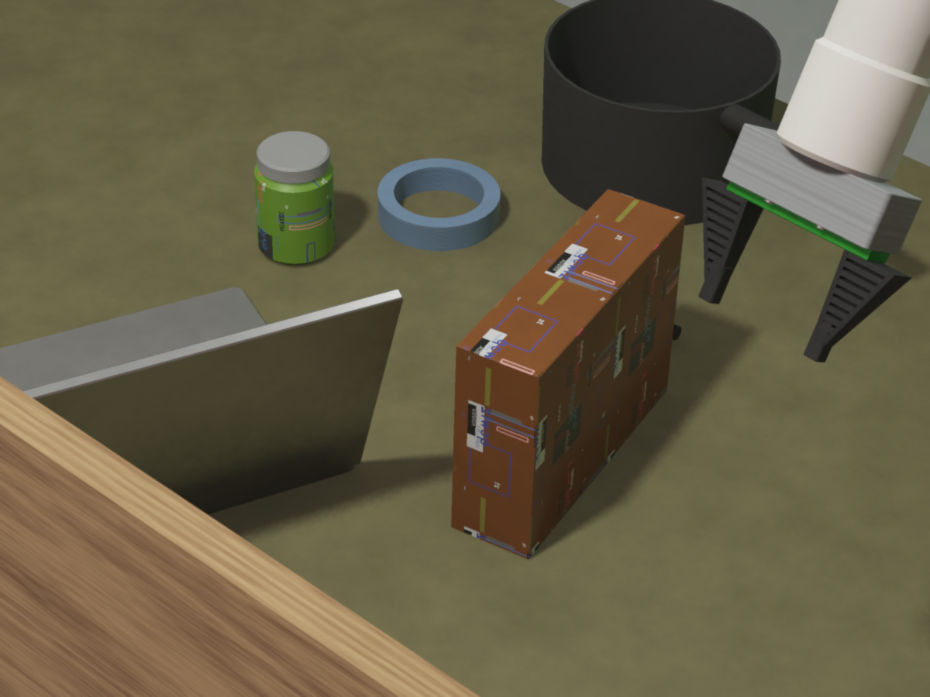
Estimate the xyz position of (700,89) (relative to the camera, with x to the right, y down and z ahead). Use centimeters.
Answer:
(21.2, -23.3, 195.9)

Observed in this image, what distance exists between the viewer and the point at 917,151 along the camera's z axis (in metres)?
3.188

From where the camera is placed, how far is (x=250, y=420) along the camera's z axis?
57.24 inches

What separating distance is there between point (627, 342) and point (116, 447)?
1.222ft

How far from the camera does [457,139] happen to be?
1.933 metres

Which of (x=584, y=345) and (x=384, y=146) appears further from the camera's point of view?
(x=384, y=146)

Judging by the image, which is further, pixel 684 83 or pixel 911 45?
pixel 684 83

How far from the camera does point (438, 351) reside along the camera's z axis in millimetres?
1694

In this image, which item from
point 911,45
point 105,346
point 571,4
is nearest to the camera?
point 911,45

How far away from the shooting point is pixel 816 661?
4.735 ft

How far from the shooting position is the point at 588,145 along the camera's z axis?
1.809 meters

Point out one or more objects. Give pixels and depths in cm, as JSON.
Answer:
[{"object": "box", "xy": [563, 372], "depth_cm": 144.8}, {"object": "jar", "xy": [294, 197], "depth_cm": 173.0}]

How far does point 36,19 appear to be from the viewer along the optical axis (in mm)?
2080

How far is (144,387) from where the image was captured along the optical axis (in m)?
1.360

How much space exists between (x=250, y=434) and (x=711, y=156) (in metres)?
0.525

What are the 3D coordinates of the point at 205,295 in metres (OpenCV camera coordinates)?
(-0.205, -0.042, 1.723)

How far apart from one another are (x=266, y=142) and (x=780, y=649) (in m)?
0.599

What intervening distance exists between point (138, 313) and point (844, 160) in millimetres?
775
